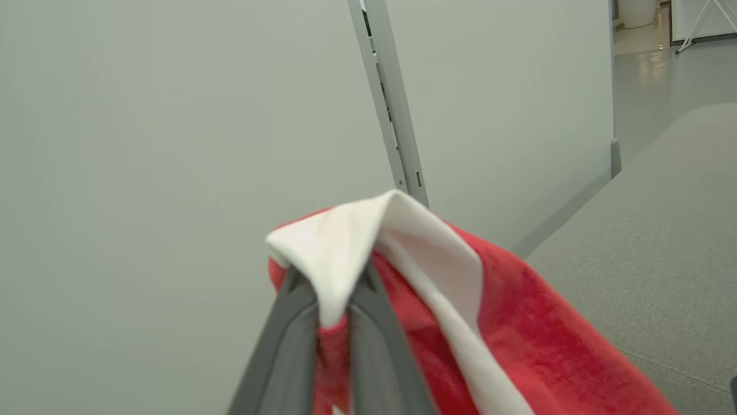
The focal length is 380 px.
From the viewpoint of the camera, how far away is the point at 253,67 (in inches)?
22.80

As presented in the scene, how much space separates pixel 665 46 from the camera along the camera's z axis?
377.6 centimetres

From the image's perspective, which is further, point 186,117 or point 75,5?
point 186,117

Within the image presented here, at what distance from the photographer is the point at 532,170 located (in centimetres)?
114.7

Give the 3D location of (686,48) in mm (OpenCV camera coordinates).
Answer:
(2779, -1389, 3533)

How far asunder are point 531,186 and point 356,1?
0.742 metres

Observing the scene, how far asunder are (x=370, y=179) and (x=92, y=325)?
1.754 ft

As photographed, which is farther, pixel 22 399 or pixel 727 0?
pixel 727 0

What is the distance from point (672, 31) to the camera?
11.655 feet

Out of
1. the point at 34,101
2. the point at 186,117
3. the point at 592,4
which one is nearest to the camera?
the point at 34,101

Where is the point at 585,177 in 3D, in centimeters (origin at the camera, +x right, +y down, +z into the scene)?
(73.2, -10.3, 136.7)

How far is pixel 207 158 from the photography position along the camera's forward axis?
55.0cm

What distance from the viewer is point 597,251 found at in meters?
0.681

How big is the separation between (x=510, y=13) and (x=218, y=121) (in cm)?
80.2

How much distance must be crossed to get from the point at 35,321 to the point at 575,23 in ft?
4.829

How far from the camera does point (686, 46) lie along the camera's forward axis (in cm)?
355.2

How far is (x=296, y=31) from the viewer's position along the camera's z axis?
62.2cm

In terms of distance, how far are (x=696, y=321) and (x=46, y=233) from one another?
83.4cm

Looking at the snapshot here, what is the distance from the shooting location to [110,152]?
1.506ft

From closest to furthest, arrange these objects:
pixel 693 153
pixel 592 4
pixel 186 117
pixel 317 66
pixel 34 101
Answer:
pixel 34 101 → pixel 186 117 → pixel 317 66 → pixel 693 153 → pixel 592 4

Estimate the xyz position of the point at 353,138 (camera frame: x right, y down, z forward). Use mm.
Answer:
(-28, -132, 728)

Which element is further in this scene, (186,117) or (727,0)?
(727,0)

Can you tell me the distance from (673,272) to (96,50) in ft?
2.792
